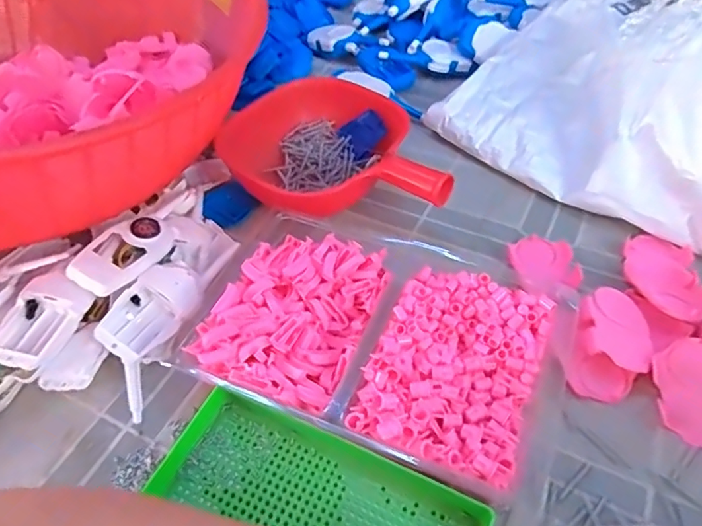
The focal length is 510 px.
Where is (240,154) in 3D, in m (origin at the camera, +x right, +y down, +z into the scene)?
(-0.138, -0.135, 0.639)

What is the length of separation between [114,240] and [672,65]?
0.604 m

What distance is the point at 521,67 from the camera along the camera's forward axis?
0.705m

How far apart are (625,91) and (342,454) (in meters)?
0.483

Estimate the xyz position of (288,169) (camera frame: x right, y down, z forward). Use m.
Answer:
(-0.081, -0.121, 0.667)

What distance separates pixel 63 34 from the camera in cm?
82.1

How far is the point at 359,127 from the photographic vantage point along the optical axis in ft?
2.184

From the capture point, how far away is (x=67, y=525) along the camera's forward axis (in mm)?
292

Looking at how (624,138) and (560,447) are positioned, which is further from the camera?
(624,138)

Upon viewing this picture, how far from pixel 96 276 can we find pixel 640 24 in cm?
65.1

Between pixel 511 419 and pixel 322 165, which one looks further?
pixel 322 165

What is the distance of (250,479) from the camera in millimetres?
418

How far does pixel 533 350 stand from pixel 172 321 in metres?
0.340

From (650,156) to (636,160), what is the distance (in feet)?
0.041

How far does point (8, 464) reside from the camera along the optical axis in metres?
0.447

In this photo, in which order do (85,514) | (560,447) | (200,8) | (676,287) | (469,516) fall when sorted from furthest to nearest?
(200,8), (676,287), (560,447), (469,516), (85,514)

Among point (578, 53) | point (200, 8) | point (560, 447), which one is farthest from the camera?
point (200, 8)

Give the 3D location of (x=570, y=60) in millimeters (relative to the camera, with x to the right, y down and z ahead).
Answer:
(288, -265, 673)

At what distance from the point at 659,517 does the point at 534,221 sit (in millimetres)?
321

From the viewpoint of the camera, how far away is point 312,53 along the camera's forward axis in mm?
866

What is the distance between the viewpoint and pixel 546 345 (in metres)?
0.453

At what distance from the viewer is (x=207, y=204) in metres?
0.629

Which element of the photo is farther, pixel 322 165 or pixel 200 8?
pixel 200 8
